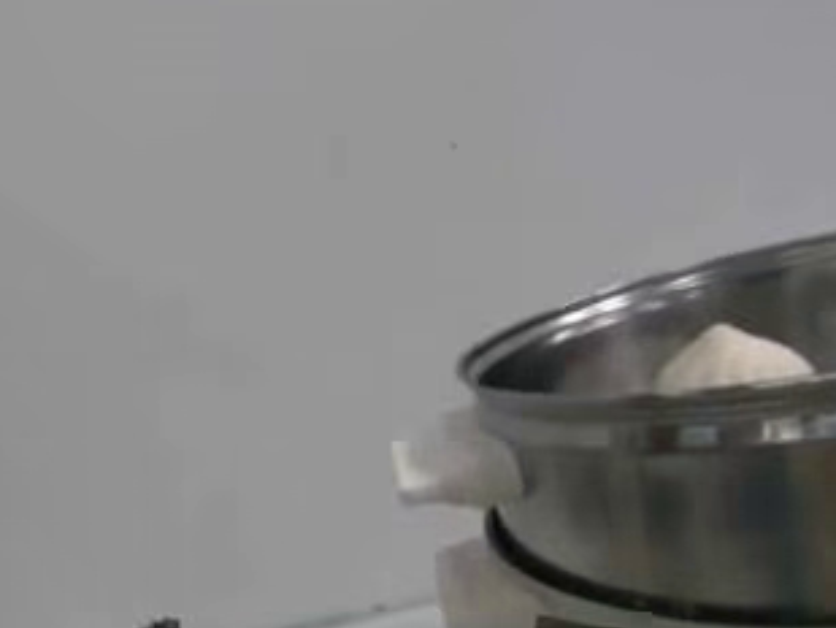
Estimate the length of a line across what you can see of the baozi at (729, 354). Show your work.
True span ≈ 5.4 cm
Opposite edges: (666, 362), (789, 347)
Apparent span = √((789 − 666)² + (362 − 347)²) = 124 px
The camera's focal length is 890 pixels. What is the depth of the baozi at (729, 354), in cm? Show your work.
Depth = focal length × true span / apparent span = 890 × 5.4 / 124 = 38.8 cm
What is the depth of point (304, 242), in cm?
63.6
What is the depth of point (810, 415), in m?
0.235
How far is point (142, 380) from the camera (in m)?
0.652
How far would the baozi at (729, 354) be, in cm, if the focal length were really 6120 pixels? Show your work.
Depth = focal length × true span / apparent span = 6120 × 5.4 / 124 = 266.5 cm
